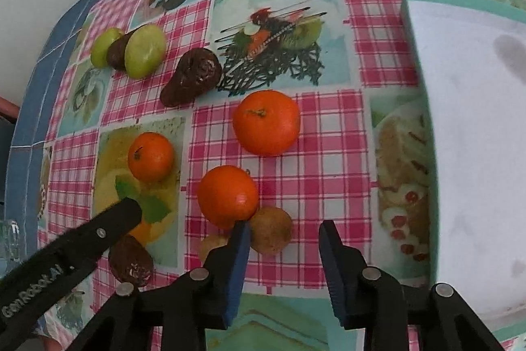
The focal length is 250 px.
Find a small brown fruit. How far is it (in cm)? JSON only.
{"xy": [270, 224], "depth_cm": 12.8}
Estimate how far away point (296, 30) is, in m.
0.174
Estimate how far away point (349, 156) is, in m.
0.146
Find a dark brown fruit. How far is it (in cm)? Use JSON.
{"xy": [198, 70], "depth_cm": 15.5}
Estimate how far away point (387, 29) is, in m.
0.157
